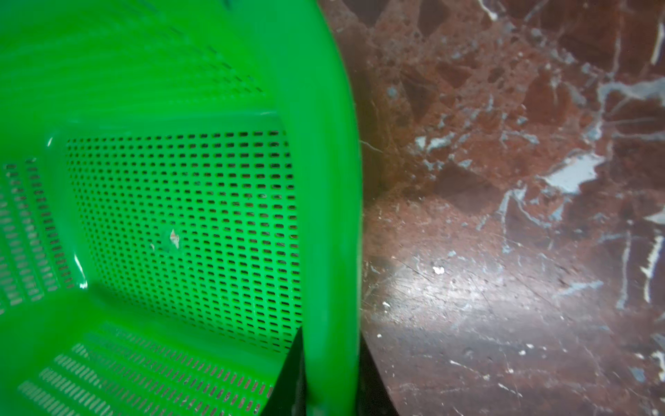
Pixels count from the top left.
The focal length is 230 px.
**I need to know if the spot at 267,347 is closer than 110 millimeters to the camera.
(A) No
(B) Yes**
A

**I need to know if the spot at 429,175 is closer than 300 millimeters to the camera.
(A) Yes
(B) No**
A

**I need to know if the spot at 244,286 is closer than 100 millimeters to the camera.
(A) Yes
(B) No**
B

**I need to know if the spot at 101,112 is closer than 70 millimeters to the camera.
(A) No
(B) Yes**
A

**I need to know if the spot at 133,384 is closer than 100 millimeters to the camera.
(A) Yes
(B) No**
B

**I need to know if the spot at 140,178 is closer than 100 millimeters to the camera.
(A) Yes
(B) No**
B

